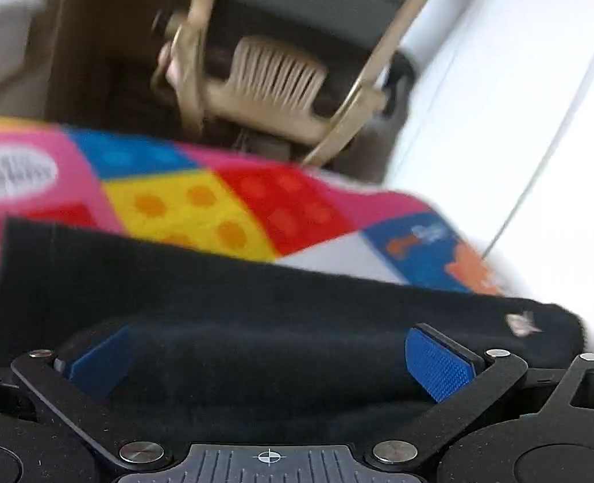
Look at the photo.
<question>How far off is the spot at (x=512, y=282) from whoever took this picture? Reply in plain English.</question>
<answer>Roughly 564 mm from the viewpoint.</answer>
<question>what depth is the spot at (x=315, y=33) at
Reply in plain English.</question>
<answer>840 mm or so.</answer>
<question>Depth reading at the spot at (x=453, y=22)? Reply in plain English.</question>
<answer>Approximately 817 mm.</answer>
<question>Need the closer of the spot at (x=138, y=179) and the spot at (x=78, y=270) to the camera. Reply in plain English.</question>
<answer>Closer: the spot at (x=78, y=270)</answer>
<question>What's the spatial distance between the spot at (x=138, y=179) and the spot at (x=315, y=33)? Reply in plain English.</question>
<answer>That's roughly 695 mm.</answer>
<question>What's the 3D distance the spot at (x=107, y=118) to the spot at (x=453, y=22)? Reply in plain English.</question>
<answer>Roughly 1237 mm in a straight line.</answer>
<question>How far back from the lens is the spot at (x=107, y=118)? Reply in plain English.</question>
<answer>1459 mm or so.</answer>
